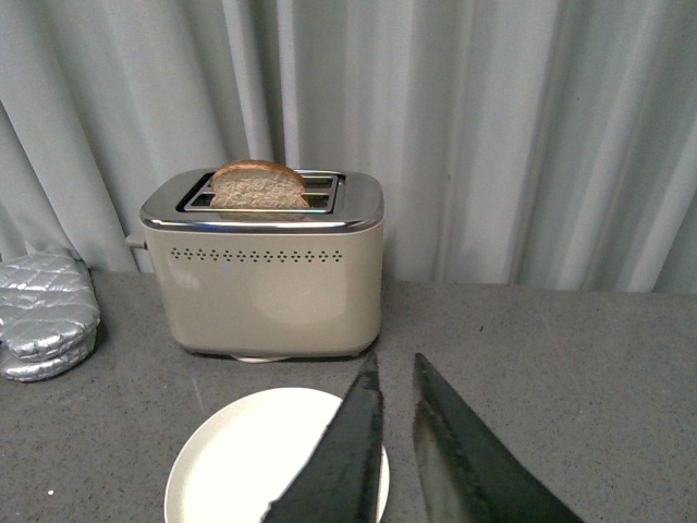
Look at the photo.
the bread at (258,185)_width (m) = 0.05
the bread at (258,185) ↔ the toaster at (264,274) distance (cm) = 9
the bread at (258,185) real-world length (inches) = 4
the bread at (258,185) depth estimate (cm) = 43
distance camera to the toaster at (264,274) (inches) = 17
